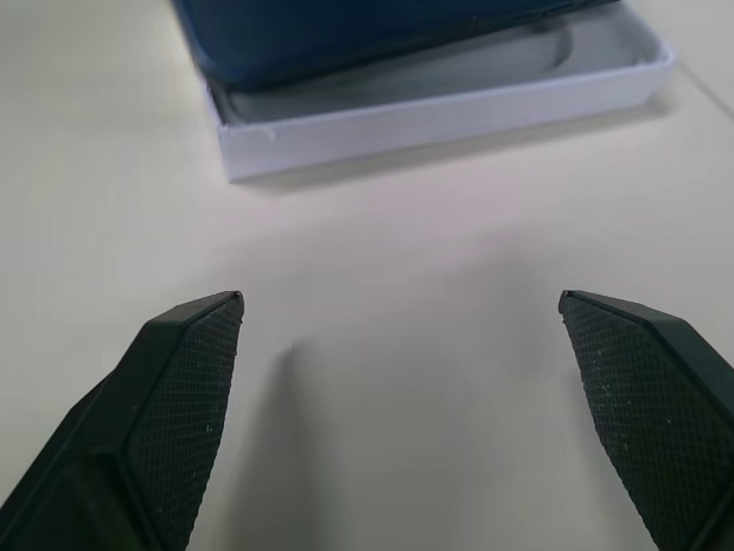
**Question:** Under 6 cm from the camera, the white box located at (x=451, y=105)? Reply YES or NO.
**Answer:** NO.

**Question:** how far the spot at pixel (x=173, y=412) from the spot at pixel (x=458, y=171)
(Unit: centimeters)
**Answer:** 12.1 cm.

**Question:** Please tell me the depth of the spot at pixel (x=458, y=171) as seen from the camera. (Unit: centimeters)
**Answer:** 15.7 cm.

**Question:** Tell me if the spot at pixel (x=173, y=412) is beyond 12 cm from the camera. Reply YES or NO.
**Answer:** NO.

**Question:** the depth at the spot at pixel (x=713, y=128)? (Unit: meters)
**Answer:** 0.185 m.

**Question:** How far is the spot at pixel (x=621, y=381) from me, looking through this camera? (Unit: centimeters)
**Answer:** 8.0 cm.

